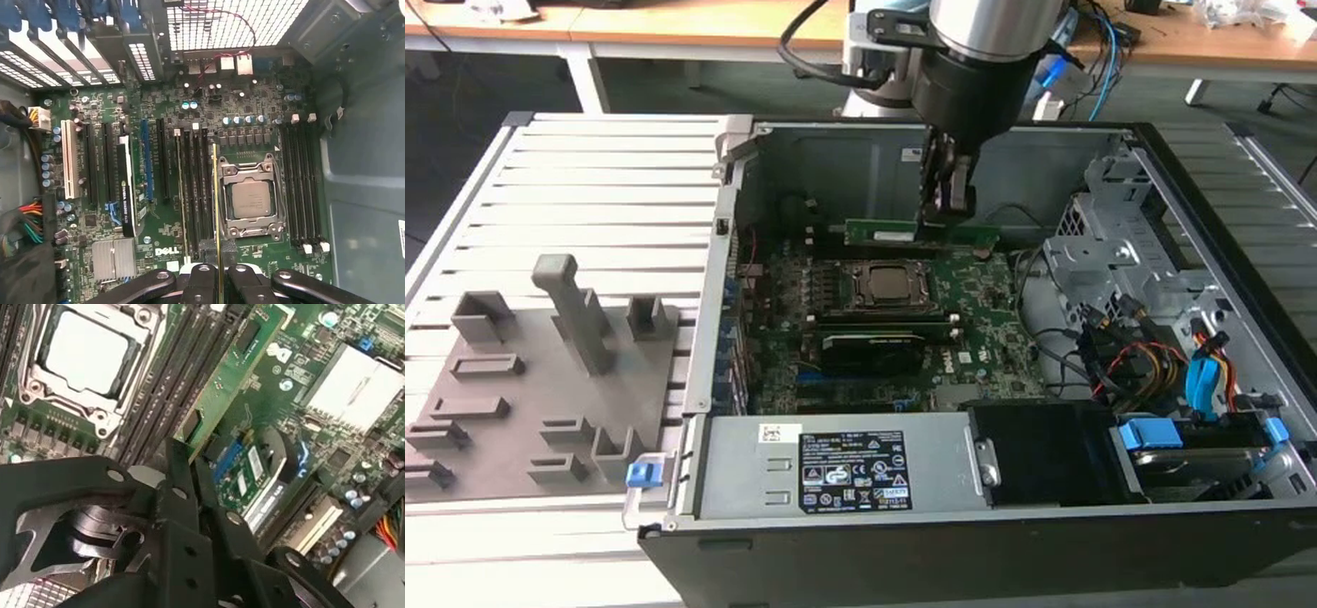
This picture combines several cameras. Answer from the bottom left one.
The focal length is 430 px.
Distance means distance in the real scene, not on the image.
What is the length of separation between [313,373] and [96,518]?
0.204 metres

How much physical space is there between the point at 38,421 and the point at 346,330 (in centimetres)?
20.5

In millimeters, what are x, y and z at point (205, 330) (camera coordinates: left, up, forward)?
(-1, 74, 259)

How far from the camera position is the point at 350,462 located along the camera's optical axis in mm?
306

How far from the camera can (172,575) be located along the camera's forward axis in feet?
0.274

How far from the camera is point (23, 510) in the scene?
0.279ft

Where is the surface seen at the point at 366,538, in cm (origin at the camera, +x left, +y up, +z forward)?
(-12.1, -6.2, 32.9)

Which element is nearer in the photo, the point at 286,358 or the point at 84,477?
the point at 84,477

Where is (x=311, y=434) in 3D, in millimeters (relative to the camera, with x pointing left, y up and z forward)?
(-72, 14, 296)

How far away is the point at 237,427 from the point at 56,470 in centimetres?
19.9

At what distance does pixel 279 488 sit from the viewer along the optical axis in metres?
0.233

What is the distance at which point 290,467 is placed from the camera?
0.231 meters

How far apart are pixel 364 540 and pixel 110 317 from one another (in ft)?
0.788

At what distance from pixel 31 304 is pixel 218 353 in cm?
11.7

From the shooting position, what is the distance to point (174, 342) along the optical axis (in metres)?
0.261

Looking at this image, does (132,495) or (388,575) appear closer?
(132,495)

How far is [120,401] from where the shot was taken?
0.277 metres

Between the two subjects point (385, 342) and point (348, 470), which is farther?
point (348, 470)

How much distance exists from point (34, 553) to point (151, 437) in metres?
0.196

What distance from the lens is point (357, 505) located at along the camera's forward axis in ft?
1.028

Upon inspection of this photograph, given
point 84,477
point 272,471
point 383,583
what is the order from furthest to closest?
point 383,583 → point 272,471 → point 84,477

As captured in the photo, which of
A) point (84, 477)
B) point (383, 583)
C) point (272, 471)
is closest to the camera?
point (84, 477)

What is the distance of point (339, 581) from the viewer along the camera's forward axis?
0.335 meters
